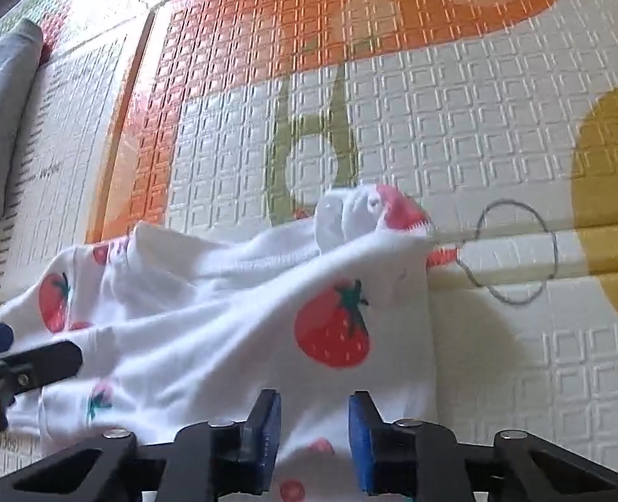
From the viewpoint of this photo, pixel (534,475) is 7 centimetres away.
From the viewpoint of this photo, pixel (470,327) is 20 centimetres away.
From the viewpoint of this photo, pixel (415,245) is 19 centimetres away.
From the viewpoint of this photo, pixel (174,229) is 28 centimetres away.
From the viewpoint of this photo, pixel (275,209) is 26 centimetres away.
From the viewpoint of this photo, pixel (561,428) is 17 centimetres away.
